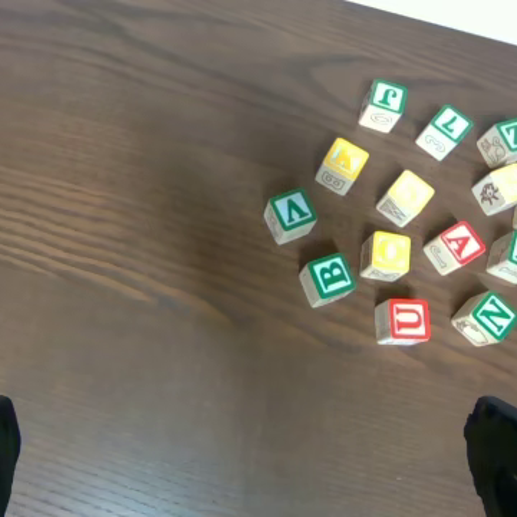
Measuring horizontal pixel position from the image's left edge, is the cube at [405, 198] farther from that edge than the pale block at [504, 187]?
no
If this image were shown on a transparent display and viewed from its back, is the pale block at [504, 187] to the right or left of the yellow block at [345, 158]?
left
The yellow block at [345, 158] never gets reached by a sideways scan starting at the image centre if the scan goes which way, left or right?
left
